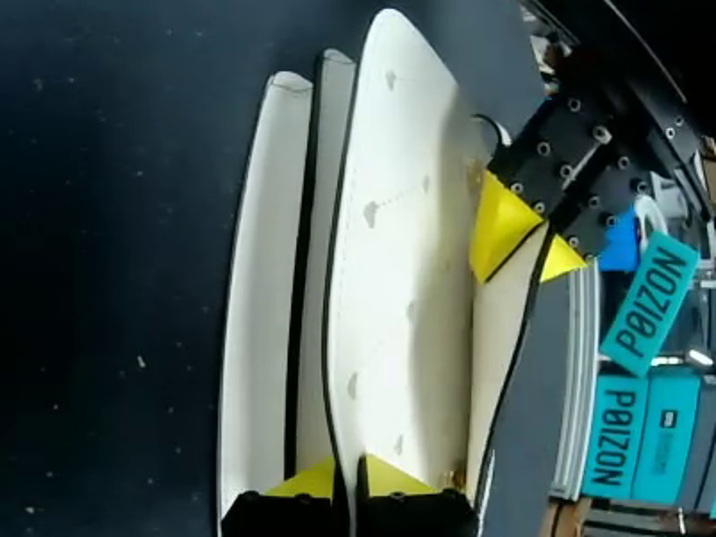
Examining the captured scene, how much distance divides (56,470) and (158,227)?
0.082m

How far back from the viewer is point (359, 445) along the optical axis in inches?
4.01

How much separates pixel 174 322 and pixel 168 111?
0.072m

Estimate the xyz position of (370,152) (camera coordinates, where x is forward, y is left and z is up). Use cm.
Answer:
(10.9, -0.4, 3.5)

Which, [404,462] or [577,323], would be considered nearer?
[404,462]

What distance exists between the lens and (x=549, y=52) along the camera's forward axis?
8.295 ft

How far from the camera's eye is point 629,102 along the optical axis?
101 millimetres

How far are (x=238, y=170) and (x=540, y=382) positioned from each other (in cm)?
38.0

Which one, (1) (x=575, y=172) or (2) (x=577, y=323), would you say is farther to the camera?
(2) (x=577, y=323)

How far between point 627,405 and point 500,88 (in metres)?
0.863

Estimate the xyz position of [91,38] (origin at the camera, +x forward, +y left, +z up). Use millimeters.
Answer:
(88, 89, 83)

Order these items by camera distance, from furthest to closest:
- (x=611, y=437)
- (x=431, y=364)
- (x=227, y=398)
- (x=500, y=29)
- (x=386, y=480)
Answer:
(x=611, y=437) > (x=500, y=29) > (x=431, y=364) > (x=227, y=398) > (x=386, y=480)

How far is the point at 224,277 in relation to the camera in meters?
0.123

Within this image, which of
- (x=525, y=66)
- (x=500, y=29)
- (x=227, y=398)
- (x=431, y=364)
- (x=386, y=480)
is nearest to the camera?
(x=386, y=480)

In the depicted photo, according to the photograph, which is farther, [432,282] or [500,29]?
[500,29]

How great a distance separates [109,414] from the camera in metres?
0.088

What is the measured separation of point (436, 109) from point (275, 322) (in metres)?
0.103

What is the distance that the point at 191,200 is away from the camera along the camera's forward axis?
0.381 ft

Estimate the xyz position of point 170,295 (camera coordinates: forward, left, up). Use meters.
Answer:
(0.108, 0.059, -0.007)

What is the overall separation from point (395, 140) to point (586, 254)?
0.087 meters

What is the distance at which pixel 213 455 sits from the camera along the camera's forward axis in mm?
111

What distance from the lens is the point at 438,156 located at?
0.464ft

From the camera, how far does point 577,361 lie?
82.9 centimetres
